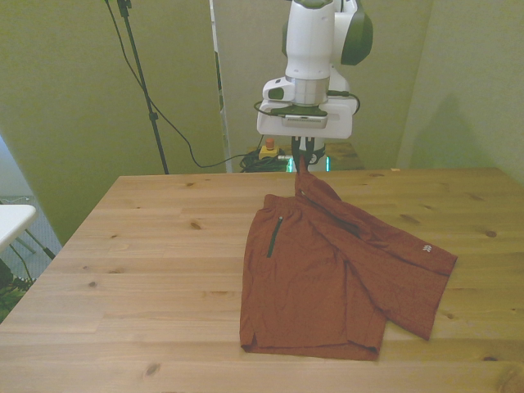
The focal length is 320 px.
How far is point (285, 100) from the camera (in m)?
0.621
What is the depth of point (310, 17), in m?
0.531
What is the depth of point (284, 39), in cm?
61.8
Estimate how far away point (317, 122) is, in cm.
65.6
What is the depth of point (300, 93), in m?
0.603
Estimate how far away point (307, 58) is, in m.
0.566
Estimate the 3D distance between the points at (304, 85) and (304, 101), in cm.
3.1
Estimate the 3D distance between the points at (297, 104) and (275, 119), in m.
0.058
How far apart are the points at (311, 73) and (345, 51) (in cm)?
10.7
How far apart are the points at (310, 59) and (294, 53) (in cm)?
3.2
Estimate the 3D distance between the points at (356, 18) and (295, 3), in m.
0.143
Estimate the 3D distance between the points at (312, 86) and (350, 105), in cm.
10.0
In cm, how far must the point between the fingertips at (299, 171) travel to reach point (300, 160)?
3.8
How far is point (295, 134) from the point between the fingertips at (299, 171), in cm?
10.2
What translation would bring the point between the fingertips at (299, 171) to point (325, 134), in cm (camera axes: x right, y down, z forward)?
4.6, -7.1, -8.0
